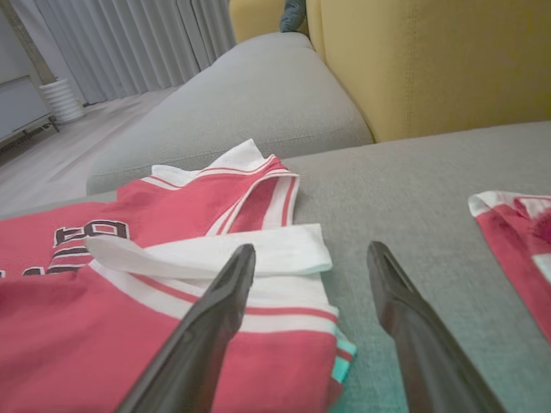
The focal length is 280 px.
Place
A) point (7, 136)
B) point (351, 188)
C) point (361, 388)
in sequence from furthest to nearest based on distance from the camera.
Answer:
point (7, 136) > point (351, 188) > point (361, 388)

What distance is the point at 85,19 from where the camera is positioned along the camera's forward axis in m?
3.309

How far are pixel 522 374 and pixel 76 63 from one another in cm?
452.4

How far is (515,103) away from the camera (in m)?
0.377

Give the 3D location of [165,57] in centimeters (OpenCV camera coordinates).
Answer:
(-122.6, -167.1, 344.0)

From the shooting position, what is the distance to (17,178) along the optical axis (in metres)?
1.896

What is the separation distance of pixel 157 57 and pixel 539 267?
4.021 m

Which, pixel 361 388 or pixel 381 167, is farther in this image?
pixel 381 167

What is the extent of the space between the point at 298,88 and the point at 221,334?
2.154ft

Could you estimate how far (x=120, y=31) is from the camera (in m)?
3.352

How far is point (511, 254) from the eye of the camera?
13.8 cm

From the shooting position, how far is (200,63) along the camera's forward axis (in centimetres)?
347.2

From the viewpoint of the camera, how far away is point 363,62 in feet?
1.824

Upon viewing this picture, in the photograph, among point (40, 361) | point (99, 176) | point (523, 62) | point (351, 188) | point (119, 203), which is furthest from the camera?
point (99, 176)

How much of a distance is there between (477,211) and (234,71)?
0.950 meters

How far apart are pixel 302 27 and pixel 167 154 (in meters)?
1.961

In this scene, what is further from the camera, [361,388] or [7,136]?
[7,136]

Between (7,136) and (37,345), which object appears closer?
(37,345)

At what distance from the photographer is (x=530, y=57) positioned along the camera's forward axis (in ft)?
1.132

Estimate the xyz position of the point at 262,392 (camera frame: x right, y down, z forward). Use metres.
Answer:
(-0.005, 0.070, 0.103)

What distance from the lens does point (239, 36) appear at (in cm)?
251.5

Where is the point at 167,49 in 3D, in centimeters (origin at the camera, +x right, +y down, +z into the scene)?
(-119.0, -174.6, 341.1)

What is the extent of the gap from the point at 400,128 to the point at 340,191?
11.24 inches
